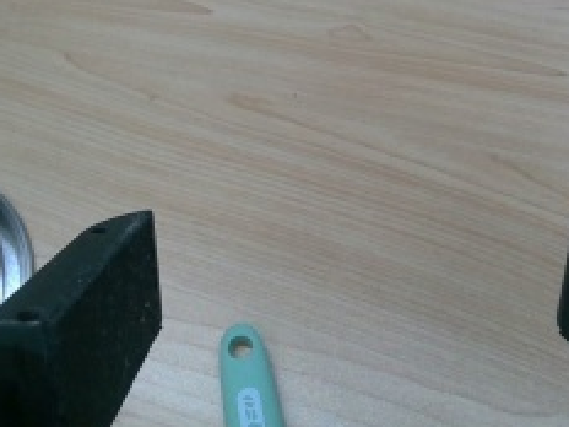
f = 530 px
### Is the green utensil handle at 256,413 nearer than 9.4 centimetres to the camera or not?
nope

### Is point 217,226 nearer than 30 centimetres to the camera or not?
yep

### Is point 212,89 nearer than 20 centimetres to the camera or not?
nope

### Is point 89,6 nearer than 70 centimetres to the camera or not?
yep

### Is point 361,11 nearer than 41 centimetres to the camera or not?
yep

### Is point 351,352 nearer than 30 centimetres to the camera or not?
yep

